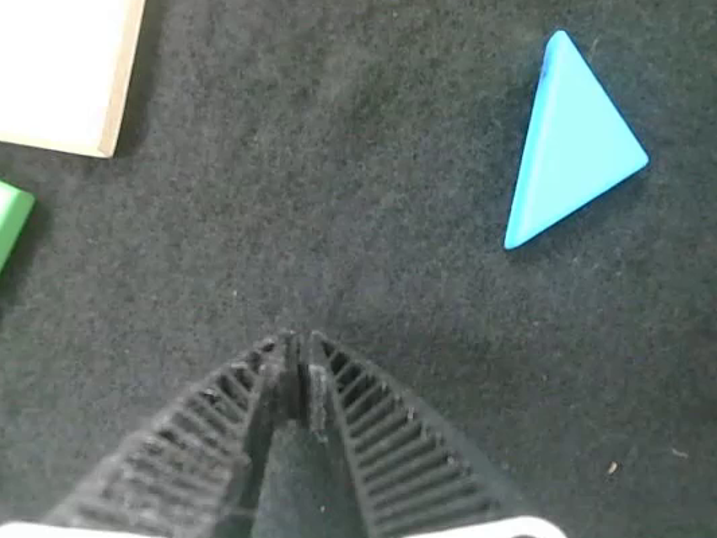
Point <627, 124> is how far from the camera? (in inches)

It's 5.6 in away.

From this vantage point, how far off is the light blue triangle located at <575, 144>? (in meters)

About 0.138 m from the camera.

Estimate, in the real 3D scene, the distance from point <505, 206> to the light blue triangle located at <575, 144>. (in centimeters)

Roughly 2.0 cm in a straight line.

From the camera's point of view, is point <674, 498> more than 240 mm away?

Nope

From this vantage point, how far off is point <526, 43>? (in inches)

Roughly 5.9 in.

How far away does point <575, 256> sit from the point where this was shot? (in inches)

Close to 5.6 in.

